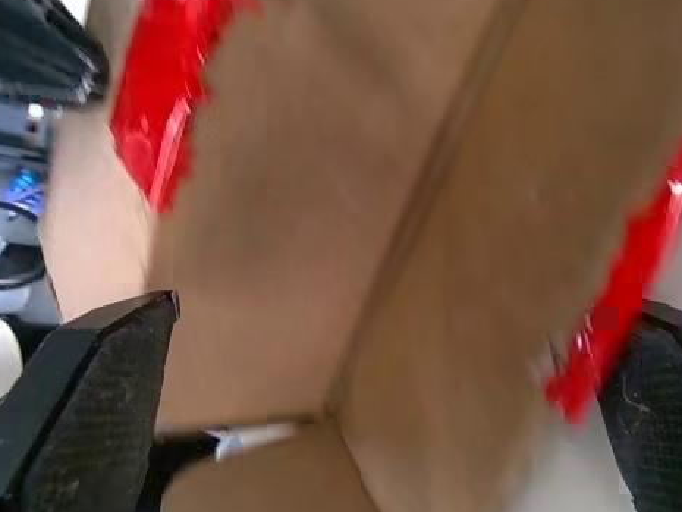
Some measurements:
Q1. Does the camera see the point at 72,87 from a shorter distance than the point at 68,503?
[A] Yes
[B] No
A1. B

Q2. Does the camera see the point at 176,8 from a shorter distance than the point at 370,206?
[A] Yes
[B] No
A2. A

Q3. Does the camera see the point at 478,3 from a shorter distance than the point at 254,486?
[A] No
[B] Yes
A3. B

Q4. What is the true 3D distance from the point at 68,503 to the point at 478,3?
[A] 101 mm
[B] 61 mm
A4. A

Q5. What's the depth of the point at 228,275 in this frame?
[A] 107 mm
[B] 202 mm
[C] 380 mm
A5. A

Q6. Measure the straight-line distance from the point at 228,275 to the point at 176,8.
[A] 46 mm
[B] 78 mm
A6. A

